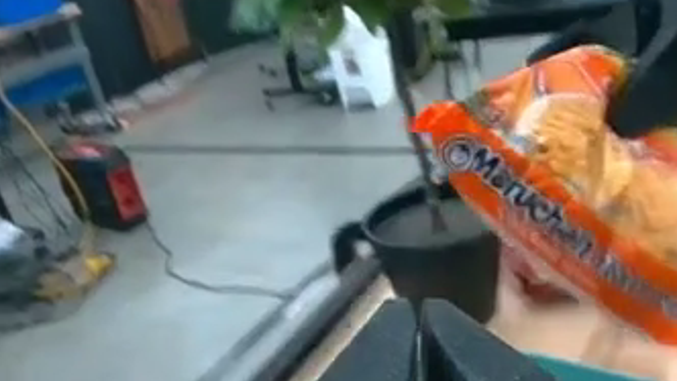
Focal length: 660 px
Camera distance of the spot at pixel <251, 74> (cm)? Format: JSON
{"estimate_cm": 591.1}

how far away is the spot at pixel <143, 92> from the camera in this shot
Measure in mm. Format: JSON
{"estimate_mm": 5603}

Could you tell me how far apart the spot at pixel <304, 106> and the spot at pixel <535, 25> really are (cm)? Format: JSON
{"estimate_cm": 373.1}

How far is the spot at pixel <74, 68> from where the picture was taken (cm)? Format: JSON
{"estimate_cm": 499.0}

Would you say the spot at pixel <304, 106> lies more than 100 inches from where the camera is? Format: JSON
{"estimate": true}

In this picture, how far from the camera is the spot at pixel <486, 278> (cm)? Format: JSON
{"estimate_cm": 52.6}

